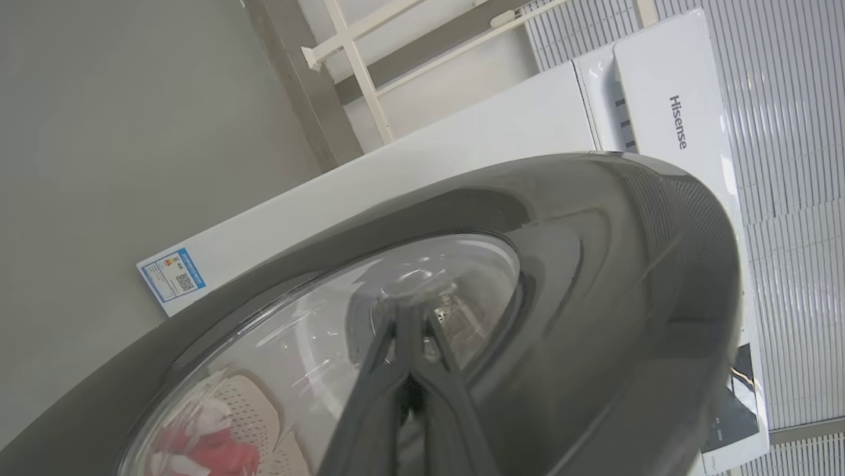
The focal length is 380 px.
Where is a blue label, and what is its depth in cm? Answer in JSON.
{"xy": [174, 274], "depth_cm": 59.3}
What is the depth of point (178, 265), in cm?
58.4
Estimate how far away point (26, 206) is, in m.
0.47
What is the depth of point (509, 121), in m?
0.43
